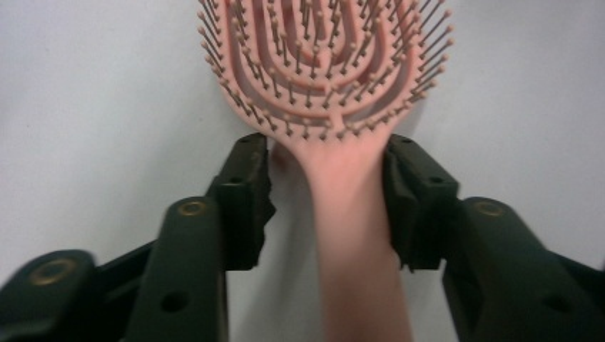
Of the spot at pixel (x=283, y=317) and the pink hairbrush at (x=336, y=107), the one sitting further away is the spot at pixel (x=283, y=317).
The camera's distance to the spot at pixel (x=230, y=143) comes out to 11 centimeters.
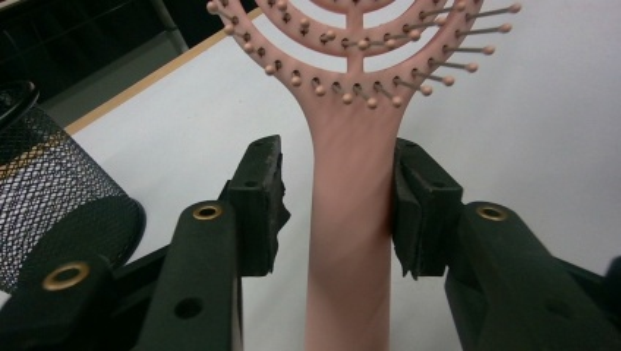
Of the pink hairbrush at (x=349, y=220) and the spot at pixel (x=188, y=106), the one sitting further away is the spot at pixel (x=188, y=106).
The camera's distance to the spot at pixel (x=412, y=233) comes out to 8 centimeters.
